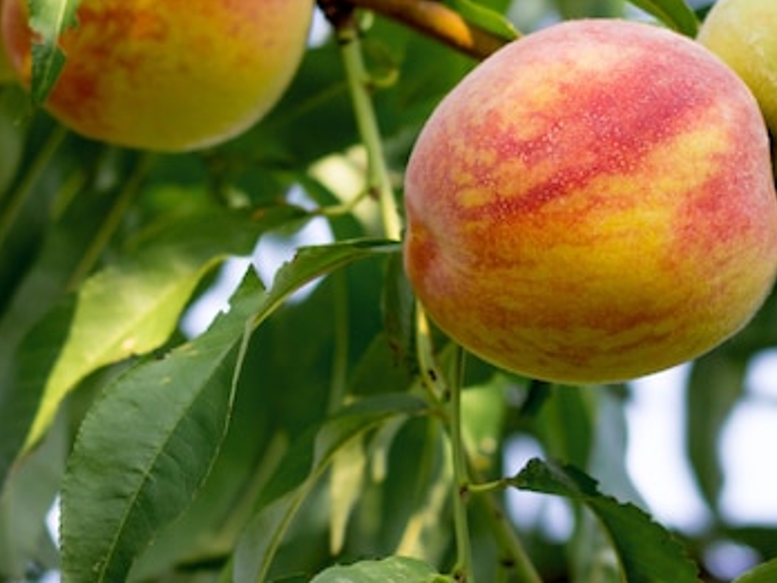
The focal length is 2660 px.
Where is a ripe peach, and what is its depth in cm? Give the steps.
Location: (592, 204)
Edge pixels: (405, 262), (766, 150)
Apparent size = √((766 − 405)² + (262 − 150)²) = 378 px
Real size ≈ 7.0 cm
Depth = focal length × real size / apparent size = 2660 × 7.0 / 378 = 49.3 cm
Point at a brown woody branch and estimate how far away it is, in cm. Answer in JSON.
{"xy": [400, 5], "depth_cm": 59.8}
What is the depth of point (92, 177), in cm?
66.7
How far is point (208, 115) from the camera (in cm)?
57.3
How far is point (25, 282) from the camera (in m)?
0.66
